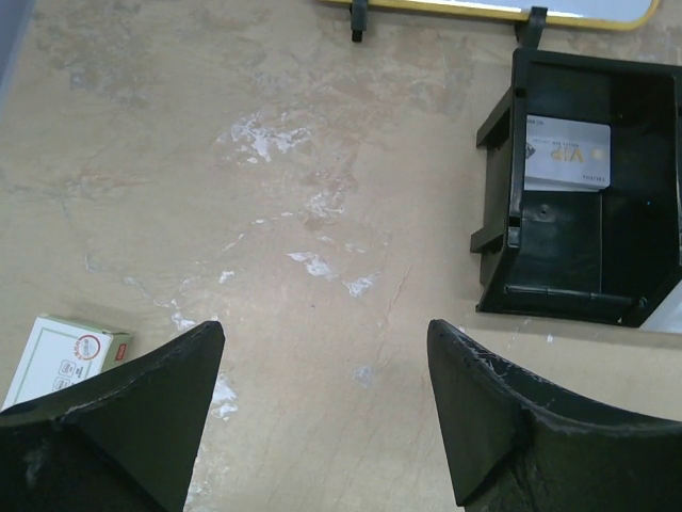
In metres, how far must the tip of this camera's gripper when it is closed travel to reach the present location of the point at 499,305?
0.19

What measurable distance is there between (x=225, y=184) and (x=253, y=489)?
0.780ft

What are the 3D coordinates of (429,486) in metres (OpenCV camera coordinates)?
(0.063, 0.171, 0.309)

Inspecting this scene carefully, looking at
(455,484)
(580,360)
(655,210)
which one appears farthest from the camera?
(580,360)

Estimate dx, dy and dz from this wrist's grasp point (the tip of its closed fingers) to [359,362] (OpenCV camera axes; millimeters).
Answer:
(18, 54, 174)

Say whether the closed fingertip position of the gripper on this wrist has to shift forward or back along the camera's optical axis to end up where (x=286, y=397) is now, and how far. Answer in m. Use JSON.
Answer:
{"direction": "forward", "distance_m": 0.168}

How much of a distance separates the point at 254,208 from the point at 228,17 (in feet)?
0.58

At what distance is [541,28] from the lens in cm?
33.4

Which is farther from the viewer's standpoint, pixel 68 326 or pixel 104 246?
pixel 104 246

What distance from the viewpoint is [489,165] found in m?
0.34

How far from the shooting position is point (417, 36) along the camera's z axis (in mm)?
366

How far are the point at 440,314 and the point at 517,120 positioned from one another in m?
0.15

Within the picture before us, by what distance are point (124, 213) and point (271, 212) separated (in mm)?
120

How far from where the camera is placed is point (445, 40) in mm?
366

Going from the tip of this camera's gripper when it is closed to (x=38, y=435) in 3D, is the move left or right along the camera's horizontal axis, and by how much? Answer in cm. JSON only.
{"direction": "left", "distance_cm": 3.5}

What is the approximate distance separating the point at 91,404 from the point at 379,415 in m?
0.27

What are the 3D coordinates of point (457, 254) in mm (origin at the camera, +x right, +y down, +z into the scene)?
(90, -4, 337)

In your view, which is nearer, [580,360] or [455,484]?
[455,484]

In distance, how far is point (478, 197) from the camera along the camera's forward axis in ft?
1.13

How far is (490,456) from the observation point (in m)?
0.09

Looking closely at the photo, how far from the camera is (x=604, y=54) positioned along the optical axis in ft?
1.20

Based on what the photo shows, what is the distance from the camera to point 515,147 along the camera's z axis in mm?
265

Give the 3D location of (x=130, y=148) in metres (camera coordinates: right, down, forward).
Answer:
(-0.181, -0.093, 0.345)

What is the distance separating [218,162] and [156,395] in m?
0.28

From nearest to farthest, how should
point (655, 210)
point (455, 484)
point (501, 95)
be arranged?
point (455, 484)
point (655, 210)
point (501, 95)

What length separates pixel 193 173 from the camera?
13.49 inches
